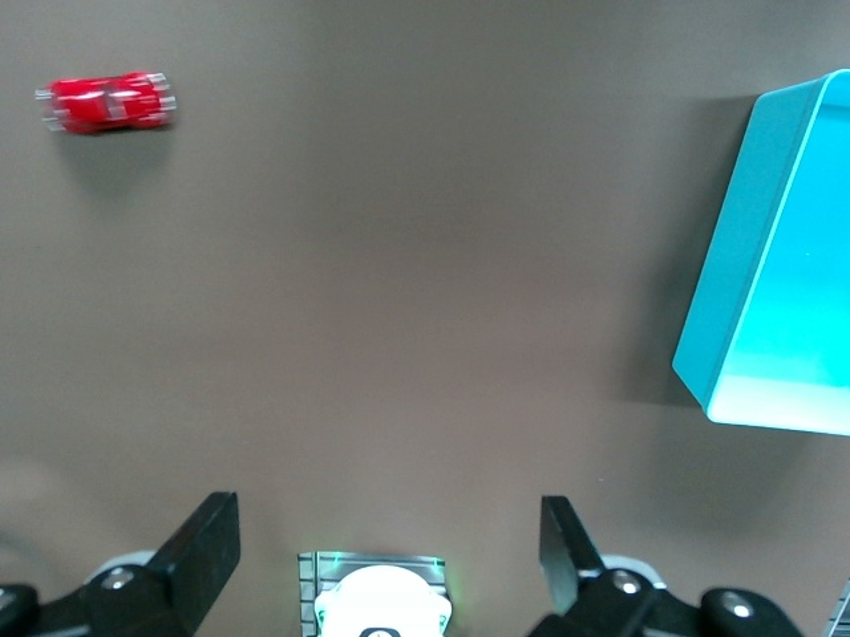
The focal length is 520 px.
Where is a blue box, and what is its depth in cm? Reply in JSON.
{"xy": [763, 352], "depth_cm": 59.2}
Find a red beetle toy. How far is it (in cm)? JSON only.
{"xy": [134, 100], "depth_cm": 47.3}
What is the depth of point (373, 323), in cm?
57.4
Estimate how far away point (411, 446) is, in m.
0.630
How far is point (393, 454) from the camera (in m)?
0.633
